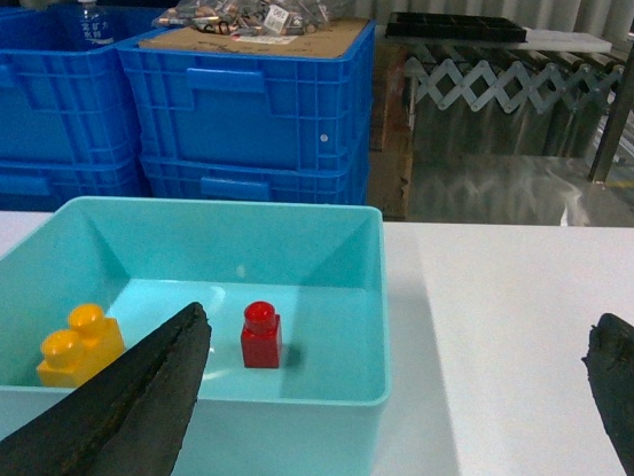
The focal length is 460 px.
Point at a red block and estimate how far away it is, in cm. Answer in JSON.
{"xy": [260, 335], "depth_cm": 38.6}
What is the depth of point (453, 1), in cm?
190.5
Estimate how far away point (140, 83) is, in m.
0.63
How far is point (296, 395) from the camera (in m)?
0.38
